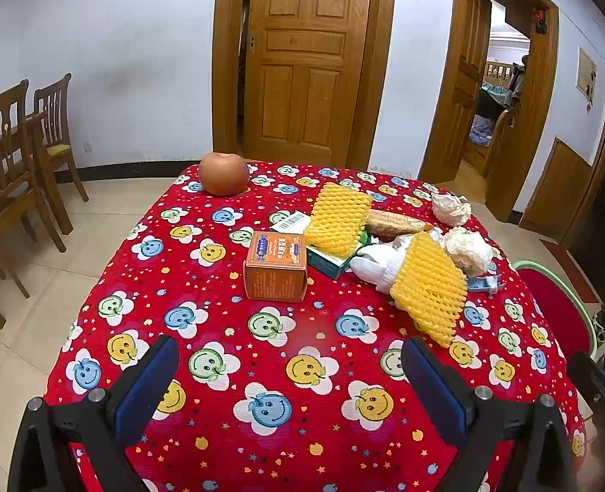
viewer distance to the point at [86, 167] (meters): 1.56
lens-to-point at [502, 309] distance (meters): 0.24
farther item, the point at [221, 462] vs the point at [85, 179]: point at [85, 179]
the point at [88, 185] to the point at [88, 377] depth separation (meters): 1.43
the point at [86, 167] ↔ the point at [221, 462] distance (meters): 2.38
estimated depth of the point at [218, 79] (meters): 1.26
